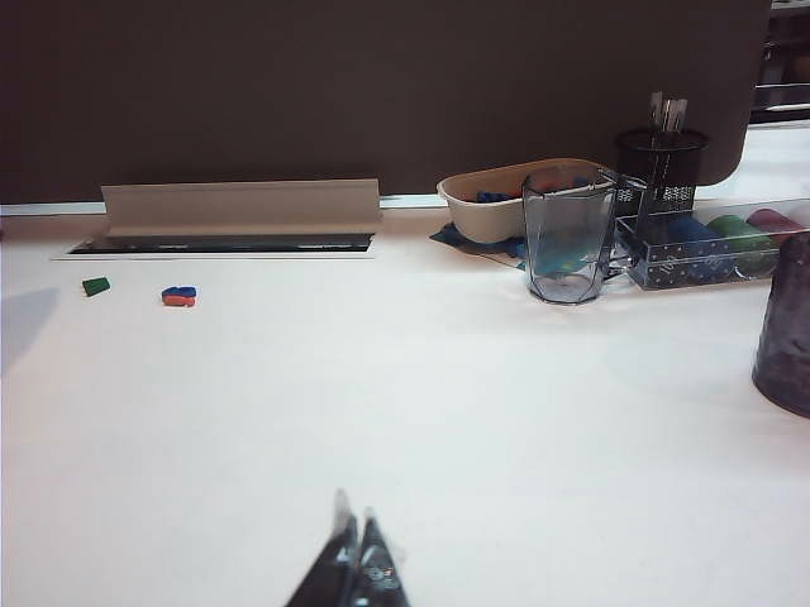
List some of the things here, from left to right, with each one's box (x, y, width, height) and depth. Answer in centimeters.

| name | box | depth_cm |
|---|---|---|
| green block | [82, 277, 28, 20] | 60.5 |
| blue and red block | [161, 286, 35, 21] | 56.4 |
| blue cloth | [429, 223, 97, 46] | 65.8 |
| beige plastic bowl | [437, 158, 163, 86] | 58.2 |
| clear glass mug | [523, 159, 122, 146] | 46.6 |
| black mesh pen holder | [616, 129, 91, 87] | 58.4 |
| clear plastic tray | [616, 199, 194, 91] | 50.4 |
| blue roll | [664, 215, 70, 70] | 50.9 |
| green roll | [707, 215, 71, 64] | 51.1 |
| red roll | [747, 209, 59, 36] | 52.6 |

